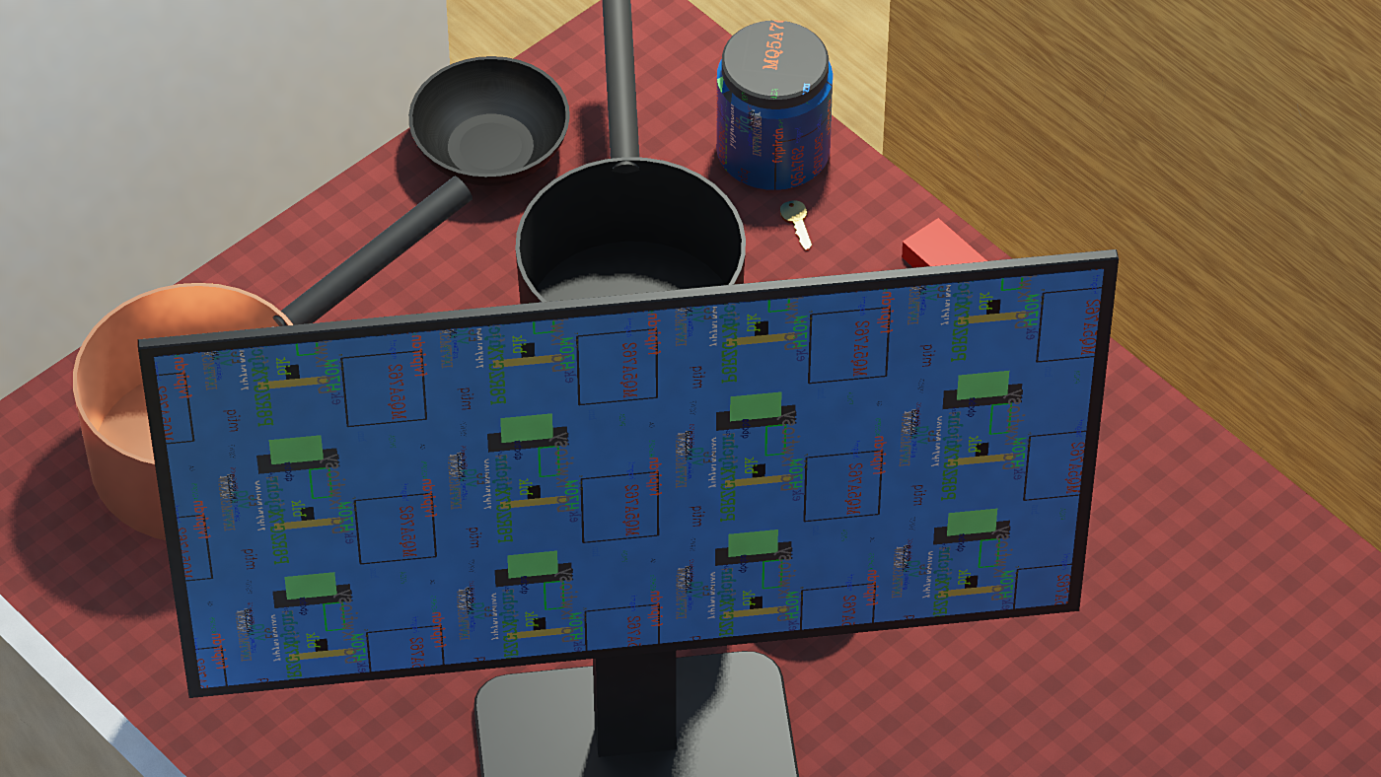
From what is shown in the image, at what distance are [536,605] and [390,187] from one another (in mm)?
602

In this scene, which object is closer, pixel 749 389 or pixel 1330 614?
pixel 749 389

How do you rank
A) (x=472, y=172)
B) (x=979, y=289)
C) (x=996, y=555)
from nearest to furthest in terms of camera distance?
(x=979, y=289)
(x=996, y=555)
(x=472, y=172)

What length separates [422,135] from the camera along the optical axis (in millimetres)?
3628

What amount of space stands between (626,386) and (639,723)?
39.0 cm

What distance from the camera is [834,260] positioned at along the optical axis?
11.741 feet

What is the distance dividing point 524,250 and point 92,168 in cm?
54.6

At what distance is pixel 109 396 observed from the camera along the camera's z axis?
3474mm

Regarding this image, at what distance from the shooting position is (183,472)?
9.713ft

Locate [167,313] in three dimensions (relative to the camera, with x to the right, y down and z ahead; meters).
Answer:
(-0.385, -0.056, 3.457)

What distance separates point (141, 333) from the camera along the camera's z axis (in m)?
3.461

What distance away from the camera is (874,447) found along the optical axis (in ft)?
9.927

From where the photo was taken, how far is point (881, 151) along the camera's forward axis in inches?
176.00

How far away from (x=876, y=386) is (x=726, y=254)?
0.572 m

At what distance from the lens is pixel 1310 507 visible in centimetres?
343.3

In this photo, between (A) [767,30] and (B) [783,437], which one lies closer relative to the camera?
(B) [783,437]

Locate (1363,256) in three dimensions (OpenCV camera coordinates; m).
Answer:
(0.538, -0.105, 3.757)
